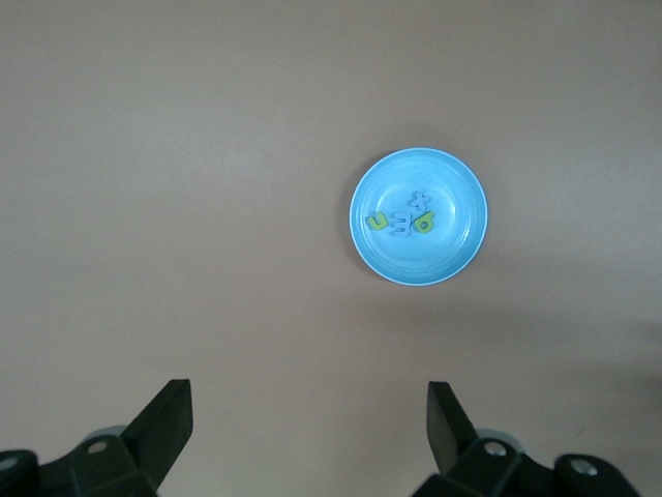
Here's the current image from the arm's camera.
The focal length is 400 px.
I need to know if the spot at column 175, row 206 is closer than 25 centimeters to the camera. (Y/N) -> N
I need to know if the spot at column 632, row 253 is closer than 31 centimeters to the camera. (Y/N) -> N
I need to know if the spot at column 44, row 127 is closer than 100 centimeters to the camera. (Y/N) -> Y
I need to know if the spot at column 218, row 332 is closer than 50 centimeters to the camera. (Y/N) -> N
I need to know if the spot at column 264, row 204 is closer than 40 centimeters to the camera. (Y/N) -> N
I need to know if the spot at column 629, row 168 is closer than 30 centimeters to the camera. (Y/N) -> N
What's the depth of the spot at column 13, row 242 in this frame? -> 62.6 centimeters
